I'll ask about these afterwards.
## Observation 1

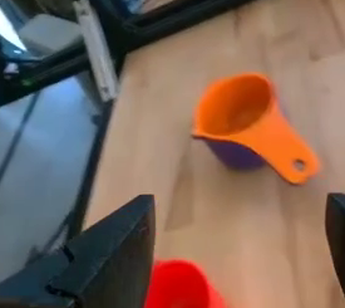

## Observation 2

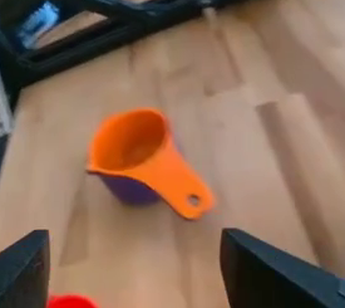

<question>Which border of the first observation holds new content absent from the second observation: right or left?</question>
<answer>left</answer>
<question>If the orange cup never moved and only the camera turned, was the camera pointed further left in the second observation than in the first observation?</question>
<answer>no</answer>
